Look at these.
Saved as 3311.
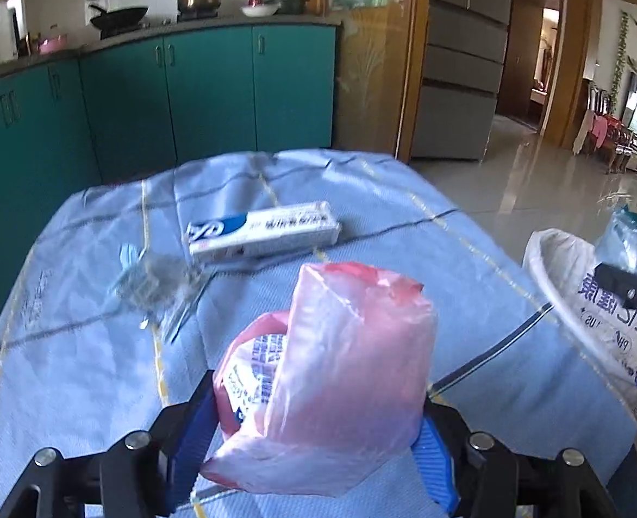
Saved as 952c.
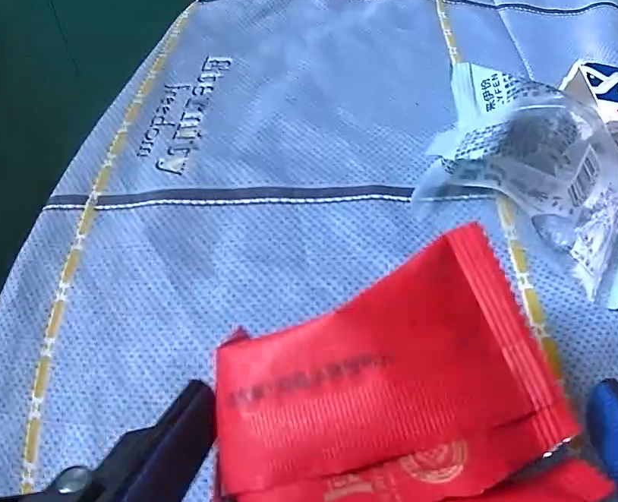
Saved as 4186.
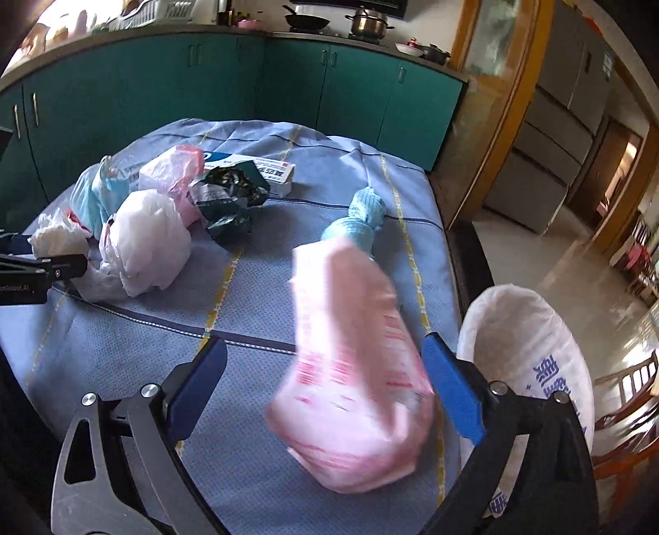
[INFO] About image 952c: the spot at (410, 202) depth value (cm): 16.3
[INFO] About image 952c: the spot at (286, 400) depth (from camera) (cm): 9.1
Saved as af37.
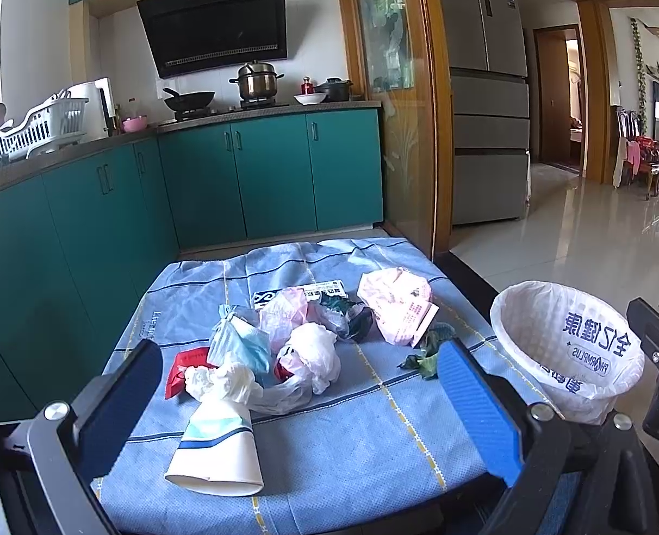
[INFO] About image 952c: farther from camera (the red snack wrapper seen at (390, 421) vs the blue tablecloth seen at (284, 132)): blue tablecloth
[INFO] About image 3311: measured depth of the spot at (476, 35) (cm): 146.2
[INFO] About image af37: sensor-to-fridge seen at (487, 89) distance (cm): 167.1
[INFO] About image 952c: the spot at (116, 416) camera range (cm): 12.4
